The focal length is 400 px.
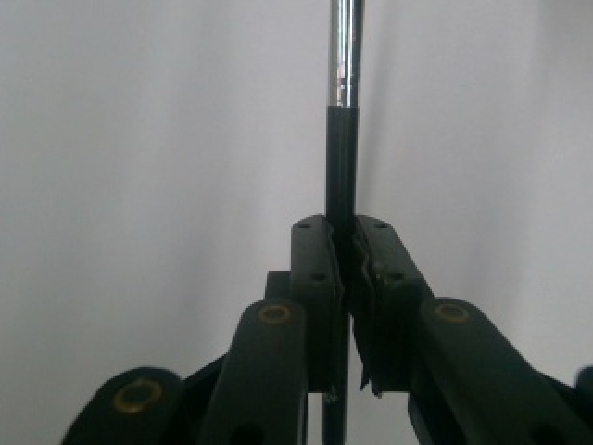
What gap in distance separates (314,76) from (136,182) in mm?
91

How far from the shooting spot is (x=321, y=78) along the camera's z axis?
0.182 m

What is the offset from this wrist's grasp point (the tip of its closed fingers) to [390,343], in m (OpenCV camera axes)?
(0.006, 0.017, -0.036)

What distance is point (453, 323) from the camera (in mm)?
66

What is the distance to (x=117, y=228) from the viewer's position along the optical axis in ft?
0.556

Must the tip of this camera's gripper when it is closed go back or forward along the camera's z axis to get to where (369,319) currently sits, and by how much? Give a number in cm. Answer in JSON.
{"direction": "back", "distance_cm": 3.4}

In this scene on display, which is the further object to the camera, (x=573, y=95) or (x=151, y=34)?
(x=573, y=95)

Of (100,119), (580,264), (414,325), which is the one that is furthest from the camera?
(580,264)

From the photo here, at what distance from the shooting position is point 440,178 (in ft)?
0.609

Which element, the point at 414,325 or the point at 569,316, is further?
the point at 569,316

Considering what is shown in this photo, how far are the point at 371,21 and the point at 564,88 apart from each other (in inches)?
4.00

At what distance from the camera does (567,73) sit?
0.195 metres

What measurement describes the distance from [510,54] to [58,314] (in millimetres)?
236

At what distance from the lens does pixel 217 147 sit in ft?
0.576

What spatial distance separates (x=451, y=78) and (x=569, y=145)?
68 millimetres

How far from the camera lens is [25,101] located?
0.168 meters

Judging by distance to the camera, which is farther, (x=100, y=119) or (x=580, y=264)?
(x=580, y=264)

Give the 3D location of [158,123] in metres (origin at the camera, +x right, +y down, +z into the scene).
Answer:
(-0.059, -0.042, 0.173)

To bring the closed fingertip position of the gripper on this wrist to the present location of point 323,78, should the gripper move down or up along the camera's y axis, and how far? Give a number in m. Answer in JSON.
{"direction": "up", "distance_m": 0.072}

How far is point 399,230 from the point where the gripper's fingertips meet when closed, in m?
0.079

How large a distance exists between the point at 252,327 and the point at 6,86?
169 millimetres

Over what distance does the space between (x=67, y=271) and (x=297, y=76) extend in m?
0.128

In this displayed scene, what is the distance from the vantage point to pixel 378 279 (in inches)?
2.96

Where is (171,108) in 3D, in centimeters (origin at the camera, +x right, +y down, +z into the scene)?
(-5.4, -4.9, 17.4)

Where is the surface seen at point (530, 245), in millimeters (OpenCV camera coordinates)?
(112, 11, 189)

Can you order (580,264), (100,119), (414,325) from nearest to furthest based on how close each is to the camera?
(414,325) → (100,119) → (580,264)

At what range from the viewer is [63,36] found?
171 millimetres
